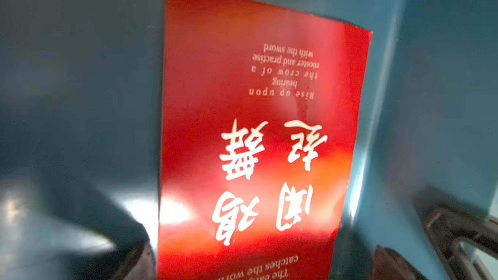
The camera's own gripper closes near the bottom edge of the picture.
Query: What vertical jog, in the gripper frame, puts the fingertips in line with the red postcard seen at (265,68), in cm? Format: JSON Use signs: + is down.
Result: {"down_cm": -6.1}
